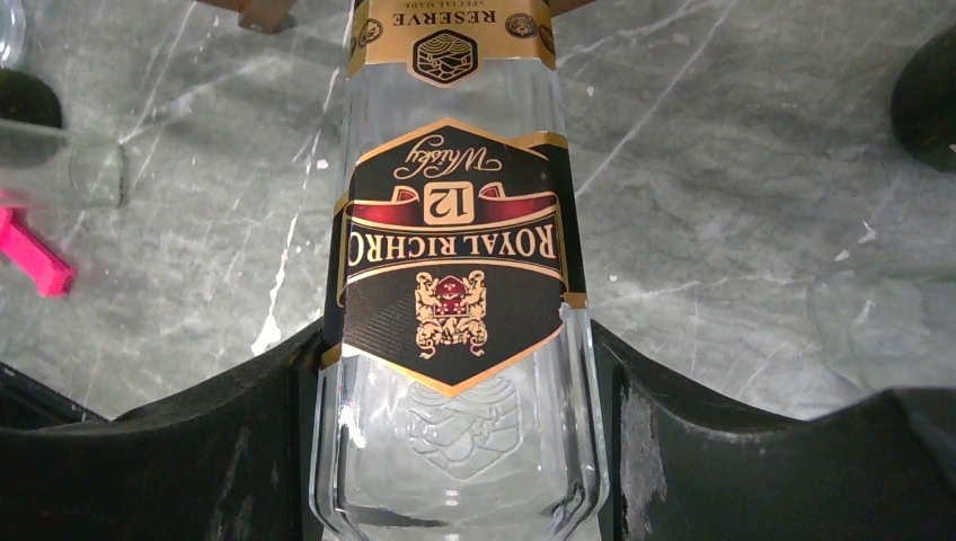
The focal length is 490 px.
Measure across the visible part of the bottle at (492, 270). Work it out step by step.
Actual span ~ 6.1 cm
Opposite edges: (329, 270), (583, 270)
Apparent span = 583 - 329 = 254 px
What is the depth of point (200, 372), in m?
0.37
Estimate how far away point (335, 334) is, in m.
0.11
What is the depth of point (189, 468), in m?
0.06
